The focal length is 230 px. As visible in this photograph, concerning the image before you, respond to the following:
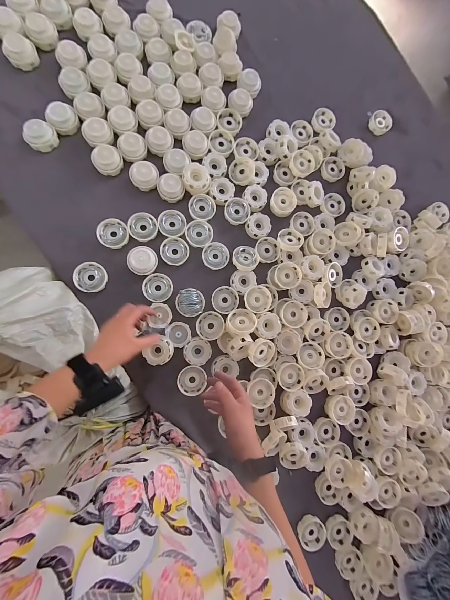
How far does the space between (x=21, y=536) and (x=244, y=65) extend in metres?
0.964

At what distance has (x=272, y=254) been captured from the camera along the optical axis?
0.609 meters

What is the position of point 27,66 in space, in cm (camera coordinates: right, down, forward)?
(-47.8, -56.6, 56.4)

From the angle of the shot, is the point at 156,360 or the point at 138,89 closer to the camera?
the point at 156,360

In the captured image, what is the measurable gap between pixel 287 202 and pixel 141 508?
0.637 m

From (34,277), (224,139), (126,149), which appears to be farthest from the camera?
(224,139)

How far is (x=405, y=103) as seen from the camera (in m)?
0.705

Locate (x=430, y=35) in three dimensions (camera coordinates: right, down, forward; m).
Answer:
(1.328, -1.705, 1.504)

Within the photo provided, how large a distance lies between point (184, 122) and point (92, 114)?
220 mm

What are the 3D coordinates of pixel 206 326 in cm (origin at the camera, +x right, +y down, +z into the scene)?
(-4.4, 6.3, 54.9)

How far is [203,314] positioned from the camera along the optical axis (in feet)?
1.840

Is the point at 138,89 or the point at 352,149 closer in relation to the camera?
the point at 138,89

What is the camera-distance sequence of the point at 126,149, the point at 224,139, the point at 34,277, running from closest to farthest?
the point at 34,277 → the point at 126,149 → the point at 224,139

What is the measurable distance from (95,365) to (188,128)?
58.3 cm

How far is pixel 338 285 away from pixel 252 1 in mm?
825

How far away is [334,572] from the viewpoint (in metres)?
0.546

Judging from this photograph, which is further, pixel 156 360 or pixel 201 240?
pixel 201 240

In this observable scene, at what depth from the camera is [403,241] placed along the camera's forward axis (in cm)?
65.8

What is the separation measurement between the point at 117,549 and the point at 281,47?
1.041 metres

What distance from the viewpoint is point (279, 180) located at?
0.631 m

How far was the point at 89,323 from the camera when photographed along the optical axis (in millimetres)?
508

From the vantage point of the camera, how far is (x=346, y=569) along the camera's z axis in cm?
56.0

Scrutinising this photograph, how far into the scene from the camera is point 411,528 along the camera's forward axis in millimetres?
562
